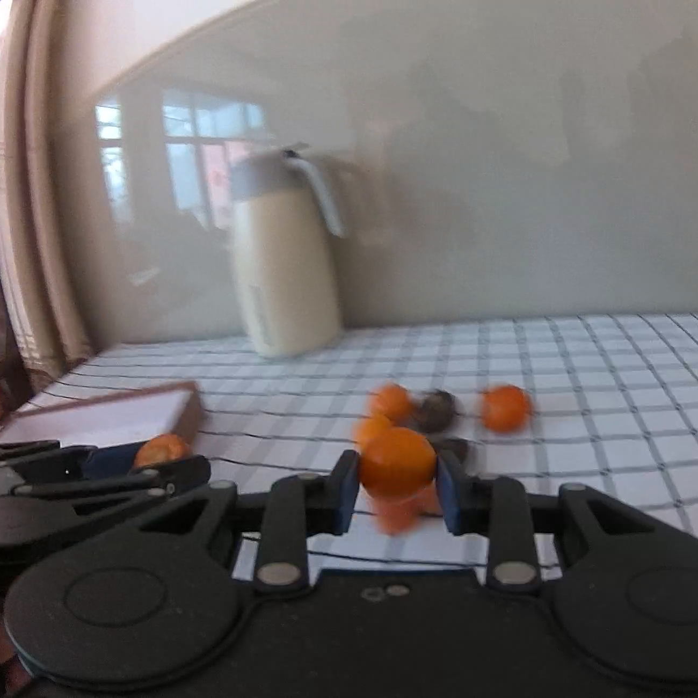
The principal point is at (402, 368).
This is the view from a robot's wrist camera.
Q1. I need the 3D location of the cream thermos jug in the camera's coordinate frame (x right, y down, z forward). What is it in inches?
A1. (-5.6, -7.6, 17.9)

